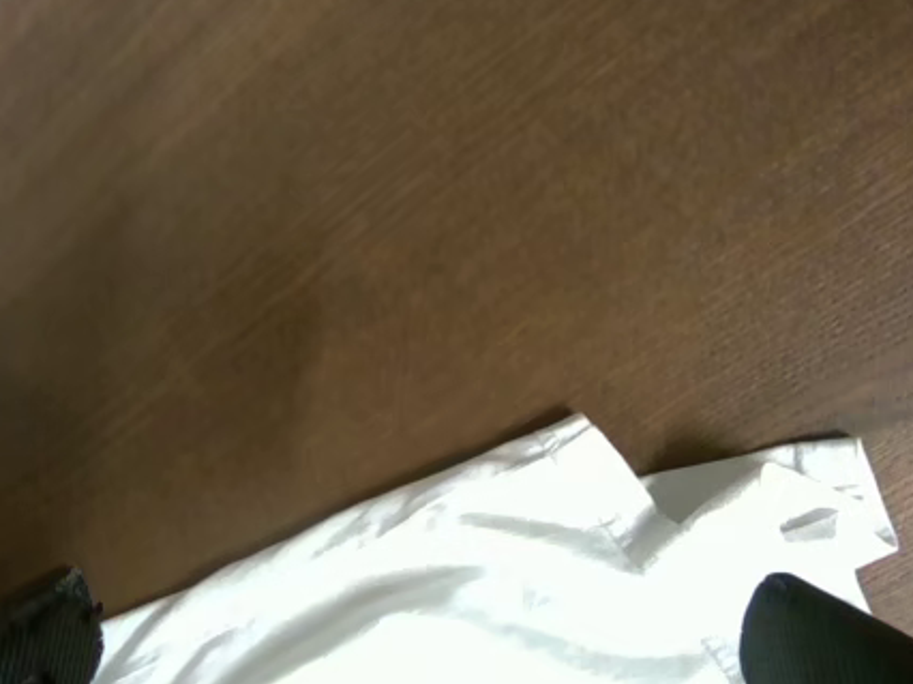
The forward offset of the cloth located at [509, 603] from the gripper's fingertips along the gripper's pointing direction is 14 centimeters.
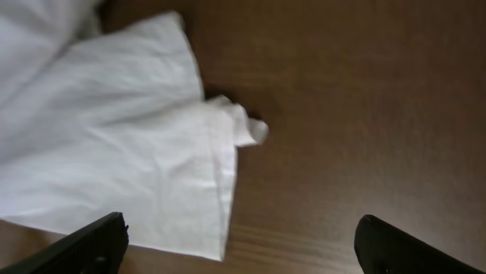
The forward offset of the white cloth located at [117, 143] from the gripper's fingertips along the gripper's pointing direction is 16 centimeters.
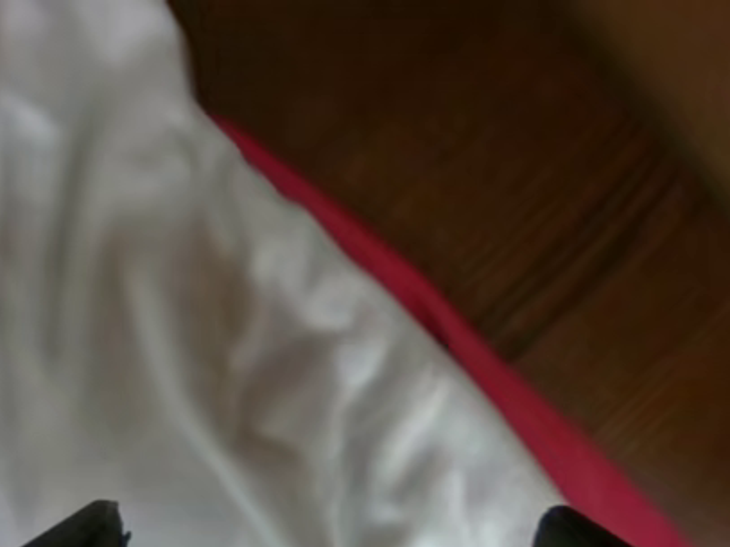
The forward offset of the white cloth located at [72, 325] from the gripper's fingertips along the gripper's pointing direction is 7 centimeters.
